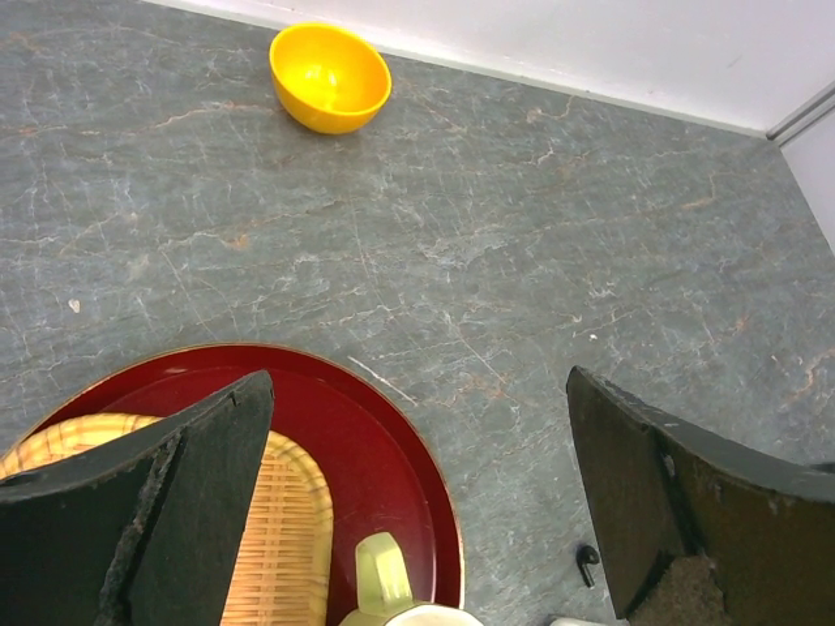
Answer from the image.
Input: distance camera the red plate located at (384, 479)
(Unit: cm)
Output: 39 cm
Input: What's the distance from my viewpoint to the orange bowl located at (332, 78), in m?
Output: 0.50 m
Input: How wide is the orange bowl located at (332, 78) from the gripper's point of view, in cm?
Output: 11 cm
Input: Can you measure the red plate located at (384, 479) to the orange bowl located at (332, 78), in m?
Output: 0.38 m
